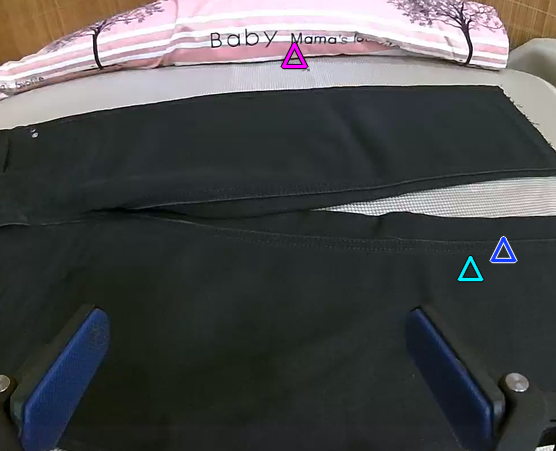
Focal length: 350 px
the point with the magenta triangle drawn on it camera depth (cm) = 46.6
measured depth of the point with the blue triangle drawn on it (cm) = 26.3
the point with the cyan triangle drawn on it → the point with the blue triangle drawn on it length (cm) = 4.5
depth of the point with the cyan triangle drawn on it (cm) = 25.5
